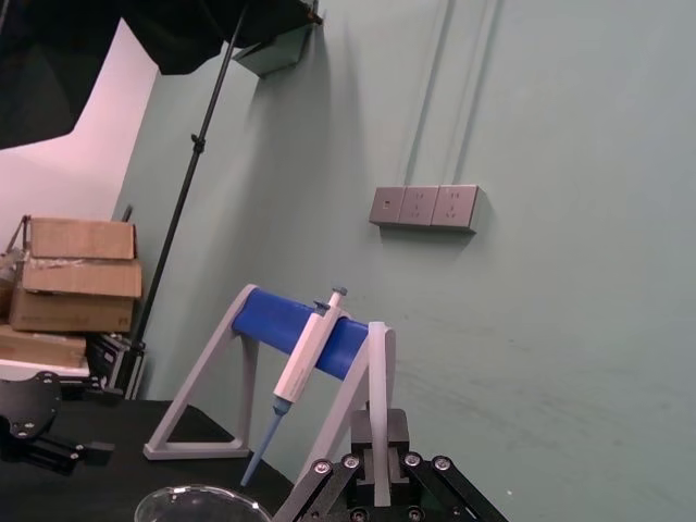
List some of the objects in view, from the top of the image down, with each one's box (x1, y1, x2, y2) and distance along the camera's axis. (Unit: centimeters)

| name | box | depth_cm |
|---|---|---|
| black umbrella softbox | [0, 0, 314, 149] | 111.7 |
| grey wall socket | [370, 185, 482, 232] | 85.5 |
| cardboard box | [10, 219, 142, 332] | 166.2 |
| cardboard box | [0, 279, 13, 320] | 179.9 |
| blue and white rack | [144, 285, 396, 476] | 46.4 |
| white pipette | [241, 287, 348, 486] | 49.7 |
| cardboard box | [0, 324, 86, 368] | 161.1 |

